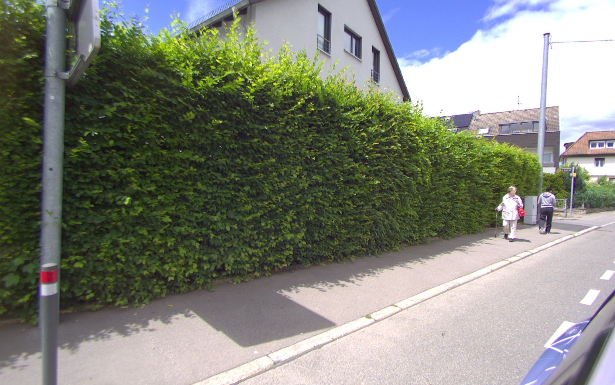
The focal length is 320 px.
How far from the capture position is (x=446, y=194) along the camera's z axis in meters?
8.93

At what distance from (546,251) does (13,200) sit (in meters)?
10.4

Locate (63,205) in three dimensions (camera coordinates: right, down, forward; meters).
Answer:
(-2.36, 0.16, 3.13)

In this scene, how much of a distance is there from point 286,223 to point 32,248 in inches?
119

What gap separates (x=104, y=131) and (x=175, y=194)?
104cm

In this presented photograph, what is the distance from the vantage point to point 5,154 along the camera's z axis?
3025 mm

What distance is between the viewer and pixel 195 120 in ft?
13.5

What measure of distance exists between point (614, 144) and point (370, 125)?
6061 cm

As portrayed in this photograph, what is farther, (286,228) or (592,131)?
(592,131)

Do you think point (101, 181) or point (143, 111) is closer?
point (101, 181)

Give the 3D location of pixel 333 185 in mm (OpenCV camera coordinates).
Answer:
(550, -55, 5774)

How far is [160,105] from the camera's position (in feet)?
12.7

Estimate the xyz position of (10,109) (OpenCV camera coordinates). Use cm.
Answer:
(-314, -82, 341)

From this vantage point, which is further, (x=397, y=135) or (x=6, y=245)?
(x=397, y=135)

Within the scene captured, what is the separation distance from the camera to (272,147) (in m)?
4.76

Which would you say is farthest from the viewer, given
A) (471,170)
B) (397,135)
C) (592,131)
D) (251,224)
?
(592,131)

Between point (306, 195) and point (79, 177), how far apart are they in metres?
3.07

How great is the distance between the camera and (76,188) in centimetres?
335

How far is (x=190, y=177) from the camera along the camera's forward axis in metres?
4.19

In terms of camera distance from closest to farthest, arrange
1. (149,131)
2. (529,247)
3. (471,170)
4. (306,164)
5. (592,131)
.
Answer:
(149,131), (306,164), (529,247), (471,170), (592,131)

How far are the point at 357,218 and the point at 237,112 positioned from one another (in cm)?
326

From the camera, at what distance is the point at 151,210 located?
3.86 m

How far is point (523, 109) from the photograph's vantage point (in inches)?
1390
